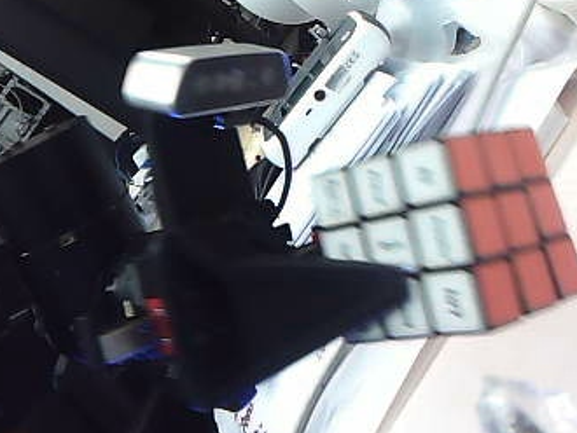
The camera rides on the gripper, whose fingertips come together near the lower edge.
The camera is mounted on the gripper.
left/right distance from the fingertips to the cube at 448,227
Right: 6.0 cm

